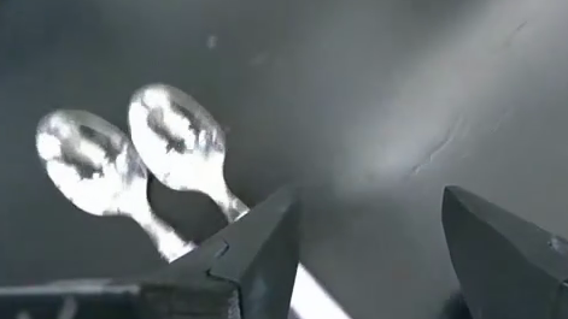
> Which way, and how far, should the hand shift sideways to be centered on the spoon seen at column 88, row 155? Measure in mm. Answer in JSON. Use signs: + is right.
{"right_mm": -121}
